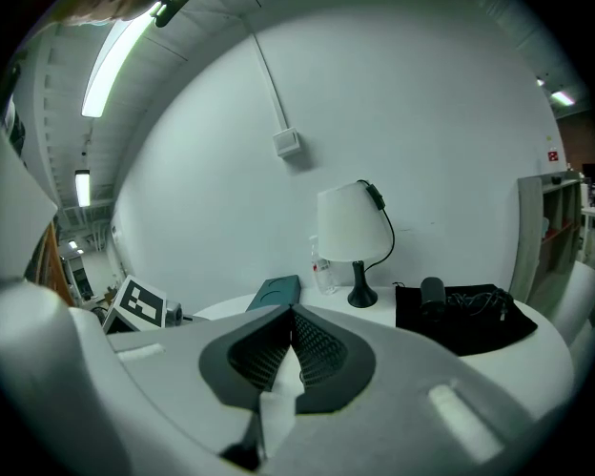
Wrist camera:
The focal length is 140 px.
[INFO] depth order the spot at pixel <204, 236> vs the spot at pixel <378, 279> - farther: the spot at pixel <204, 236>
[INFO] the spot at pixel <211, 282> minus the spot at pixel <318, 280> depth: 26.9 cm
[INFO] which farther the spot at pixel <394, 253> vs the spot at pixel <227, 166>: the spot at pixel <227, 166>
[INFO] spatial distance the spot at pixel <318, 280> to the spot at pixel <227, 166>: 62.9 cm
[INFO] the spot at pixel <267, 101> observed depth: 45.3 cm
